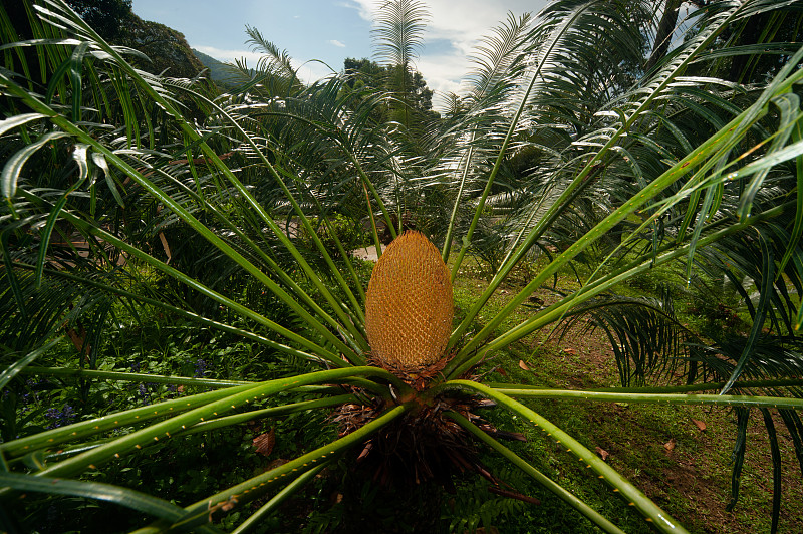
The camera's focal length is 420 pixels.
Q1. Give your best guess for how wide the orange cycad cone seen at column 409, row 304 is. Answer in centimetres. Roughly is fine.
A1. 25 cm

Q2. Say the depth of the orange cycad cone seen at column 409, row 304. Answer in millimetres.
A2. 1198 mm

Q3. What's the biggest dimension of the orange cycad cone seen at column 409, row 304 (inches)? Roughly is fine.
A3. 16 in

